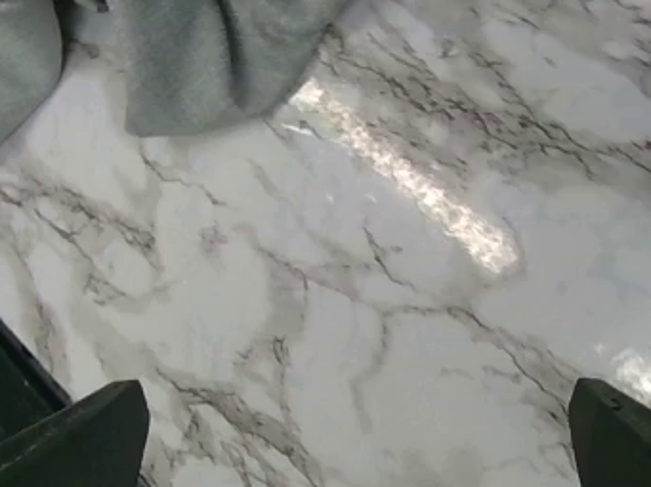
Checking: how far is pixel (67, 178) from my camera right now?
about 402 mm
the depth at pixel (476, 405)?
about 296 mm
How far does the camera sit from pixel (548, 482)?
about 283 mm
what's the real distance pixel (296, 81) to pixel (461, 31)
about 75 mm
need distance pixel (594, 430) to pixel (254, 203)
about 232 mm
480 mm: is pixel (296, 81) farther than that from the camera?
no
Does pixel (594, 430) appear closer to the camera than pixel (254, 203) in this picture?
yes
